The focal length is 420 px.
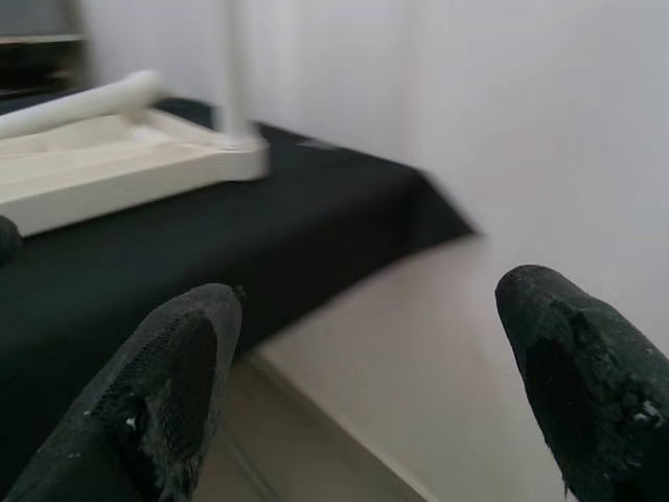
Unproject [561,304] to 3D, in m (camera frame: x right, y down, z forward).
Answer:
(0.040, 0.010, 0.074)

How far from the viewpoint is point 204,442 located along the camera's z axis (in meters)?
0.08

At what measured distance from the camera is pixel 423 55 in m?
0.41

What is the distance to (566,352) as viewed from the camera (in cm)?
7.2

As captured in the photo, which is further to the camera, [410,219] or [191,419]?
[410,219]

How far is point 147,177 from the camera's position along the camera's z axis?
445mm

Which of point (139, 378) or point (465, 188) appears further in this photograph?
point (465, 188)

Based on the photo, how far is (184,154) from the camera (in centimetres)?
46.6

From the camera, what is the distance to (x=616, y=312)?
0.237ft

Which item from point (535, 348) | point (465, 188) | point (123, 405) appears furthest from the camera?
point (465, 188)

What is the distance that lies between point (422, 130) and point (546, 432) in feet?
1.31

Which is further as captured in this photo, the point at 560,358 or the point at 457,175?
the point at 457,175

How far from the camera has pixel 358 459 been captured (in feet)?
2.82

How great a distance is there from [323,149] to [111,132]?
285mm

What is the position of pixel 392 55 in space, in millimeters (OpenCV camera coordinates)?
(60, -196, 437)

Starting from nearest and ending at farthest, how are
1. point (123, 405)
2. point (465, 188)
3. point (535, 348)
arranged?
point (123, 405)
point (535, 348)
point (465, 188)

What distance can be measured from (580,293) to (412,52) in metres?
0.40

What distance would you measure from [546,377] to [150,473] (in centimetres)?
6.9

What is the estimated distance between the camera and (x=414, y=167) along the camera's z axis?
1.536 ft

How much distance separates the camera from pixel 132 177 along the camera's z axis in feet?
1.43

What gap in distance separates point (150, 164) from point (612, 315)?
46.0cm

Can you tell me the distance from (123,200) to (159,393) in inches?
16.72

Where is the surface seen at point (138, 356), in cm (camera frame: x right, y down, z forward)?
(-3.1, 1.7, 6.7)
